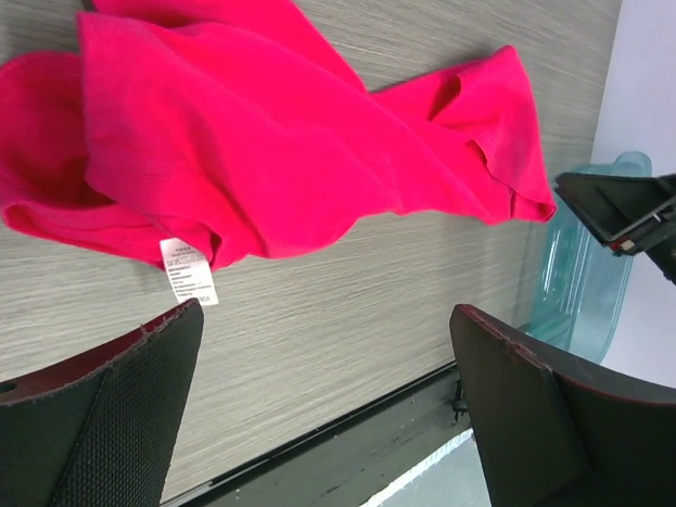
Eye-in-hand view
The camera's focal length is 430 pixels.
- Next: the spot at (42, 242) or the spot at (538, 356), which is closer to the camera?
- The spot at (538, 356).
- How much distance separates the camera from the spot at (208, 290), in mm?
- About 246 millimeters.
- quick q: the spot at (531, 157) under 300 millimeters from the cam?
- No.
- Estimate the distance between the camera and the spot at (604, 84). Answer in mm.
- About 689 millimeters.
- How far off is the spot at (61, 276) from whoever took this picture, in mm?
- About 230 millimeters.
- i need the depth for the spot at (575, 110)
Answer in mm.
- About 632 millimeters.
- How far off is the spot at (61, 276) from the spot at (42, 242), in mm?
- About 21 millimeters.
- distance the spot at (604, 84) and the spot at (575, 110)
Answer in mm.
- About 116 millimeters.
